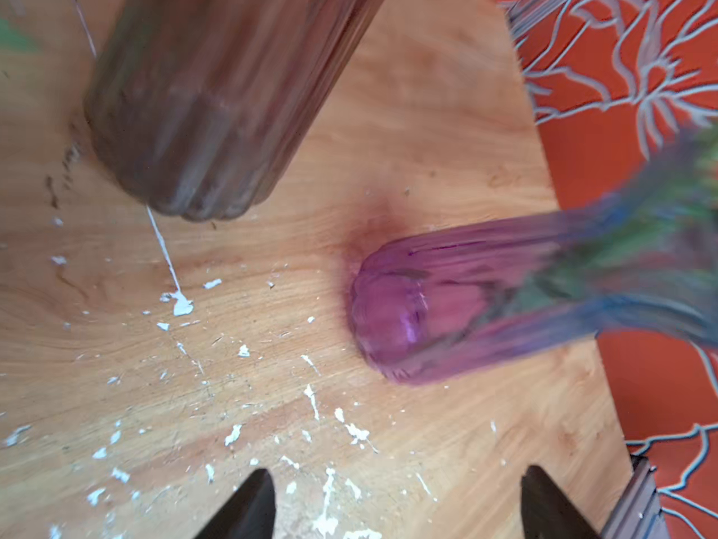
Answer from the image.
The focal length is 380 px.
the vase at pixel (467,297) lateral displacement from the fingertips (cm): right by 5
forward TCP travel left to the vase at pixel (467,297) (cm): 14
